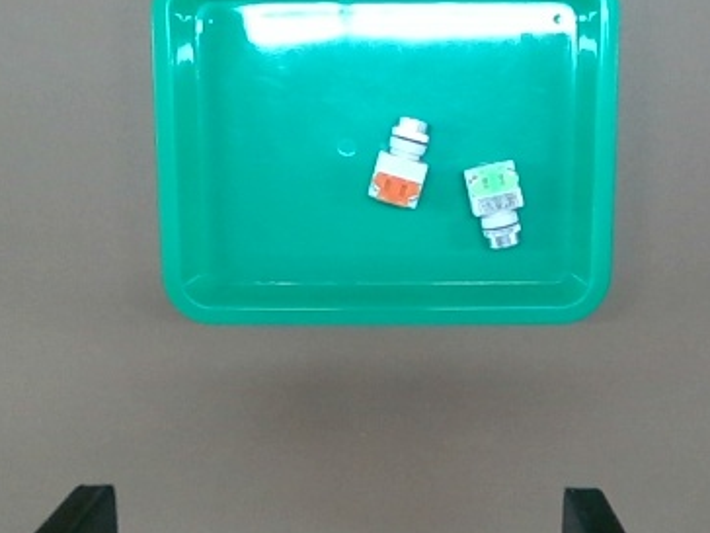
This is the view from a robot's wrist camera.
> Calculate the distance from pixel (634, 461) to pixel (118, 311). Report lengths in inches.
17 in
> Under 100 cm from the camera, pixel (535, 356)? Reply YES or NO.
YES
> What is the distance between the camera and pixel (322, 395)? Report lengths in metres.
0.61 m
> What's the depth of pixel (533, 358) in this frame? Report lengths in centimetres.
59 cm
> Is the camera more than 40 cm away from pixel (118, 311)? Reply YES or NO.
YES
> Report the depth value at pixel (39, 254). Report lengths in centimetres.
60 cm
